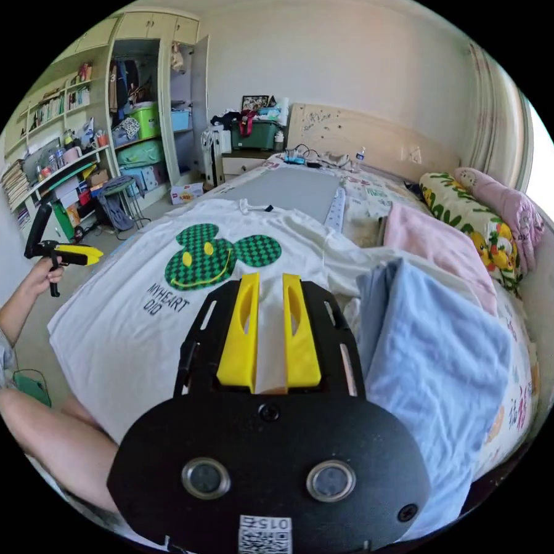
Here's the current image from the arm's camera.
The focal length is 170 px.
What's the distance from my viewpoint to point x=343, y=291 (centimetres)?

Looks like 40.1 centimetres.

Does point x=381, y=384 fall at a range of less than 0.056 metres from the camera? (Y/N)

N.

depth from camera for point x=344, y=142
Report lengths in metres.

I'd say 1.776 metres.

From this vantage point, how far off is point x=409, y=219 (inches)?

I'd say 20.6 inches.

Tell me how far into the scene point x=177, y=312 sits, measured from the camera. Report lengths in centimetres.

33.8 centimetres, roughly.

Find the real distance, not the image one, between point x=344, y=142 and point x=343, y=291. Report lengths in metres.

~2.363 metres

